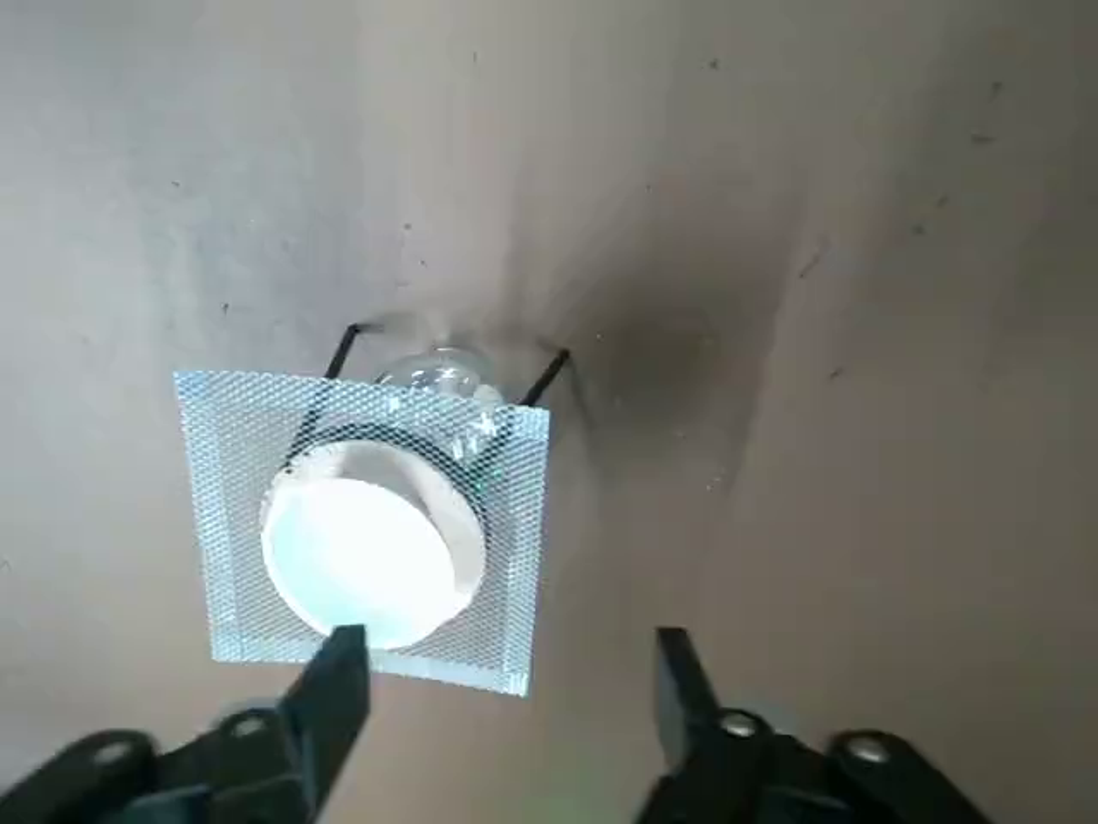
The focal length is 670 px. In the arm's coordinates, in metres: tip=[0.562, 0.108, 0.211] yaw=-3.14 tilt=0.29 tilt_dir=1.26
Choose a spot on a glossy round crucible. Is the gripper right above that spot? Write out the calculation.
Glossy round crucible: at (369, 551)
Going straight down, the gripper lands at: (545, 494)
Error right in the picture ≈ -0.059 m
Error up in the picture ≈ -0.019 m
Picture right, in the arm's axes = (cos(yaw), sin(yaw)) = (cos(-3.14), sin(-3.14)) = (-1.000, -0.002)
Picture up, in the arm's axes = (-sin(yaw), cos(yaw)) = (0.002, -1.000)
Move = error right · picture right + error up · picture up = -0.059 · (-1.000, -0.002) + (-0.019) · (0.002, -1.000) = (0.059, 0.019) m
Goal = tip + move = (0.562, 0.108) + (0.059, 0.019) = (0.621, 0.127) m
Length of the move = √(0.059² + 0.019²) = 0.062 m
Lined up (within 0.02 m)? 0.062 ≥ 0.02, so no
